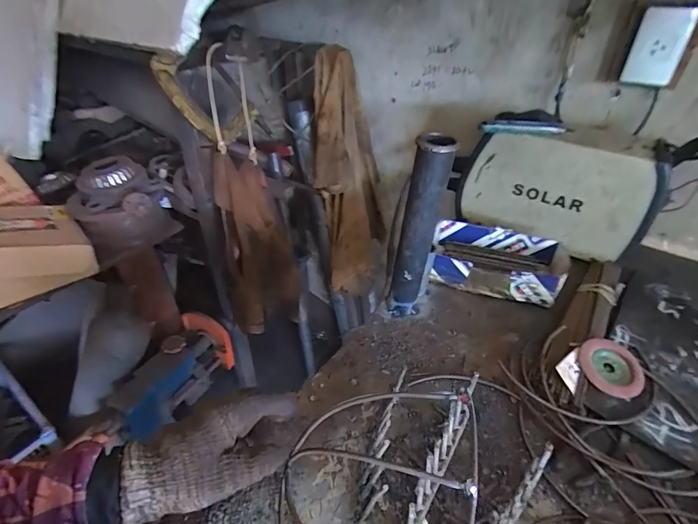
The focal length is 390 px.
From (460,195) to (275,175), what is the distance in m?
0.595

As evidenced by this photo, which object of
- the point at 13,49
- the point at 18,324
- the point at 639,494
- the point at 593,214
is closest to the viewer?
the point at 639,494

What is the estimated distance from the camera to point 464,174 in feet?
2.716

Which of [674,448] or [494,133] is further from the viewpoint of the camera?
[494,133]

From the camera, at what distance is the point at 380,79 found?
3.616 ft

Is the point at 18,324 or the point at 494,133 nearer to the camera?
the point at 494,133

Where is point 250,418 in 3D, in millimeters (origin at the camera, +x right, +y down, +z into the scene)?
(-95, 151, 372)

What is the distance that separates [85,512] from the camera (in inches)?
12.06

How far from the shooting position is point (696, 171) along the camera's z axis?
74.0cm

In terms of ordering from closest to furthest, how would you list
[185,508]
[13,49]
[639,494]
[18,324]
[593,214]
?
1. [185,508]
2. [639,494]
3. [593,214]
4. [13,49]
5. [18,324]

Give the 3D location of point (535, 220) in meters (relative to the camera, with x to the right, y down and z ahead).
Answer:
(0.369, -0.082, 0.762)

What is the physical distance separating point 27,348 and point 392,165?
1391 mm

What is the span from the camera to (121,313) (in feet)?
3.447

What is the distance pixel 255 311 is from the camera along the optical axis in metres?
1.114

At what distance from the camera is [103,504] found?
309 millimetres

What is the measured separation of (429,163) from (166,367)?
0.983 m

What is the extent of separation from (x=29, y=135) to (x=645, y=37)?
140.1 centimetres

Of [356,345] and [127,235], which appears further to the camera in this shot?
[127,235]

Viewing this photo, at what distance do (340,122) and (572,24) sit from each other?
50.0cm

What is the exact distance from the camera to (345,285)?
4.105 ft

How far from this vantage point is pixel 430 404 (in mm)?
522

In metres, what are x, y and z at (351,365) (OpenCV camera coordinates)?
(0.004, 0.152, 0.568)

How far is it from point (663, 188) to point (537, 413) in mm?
443
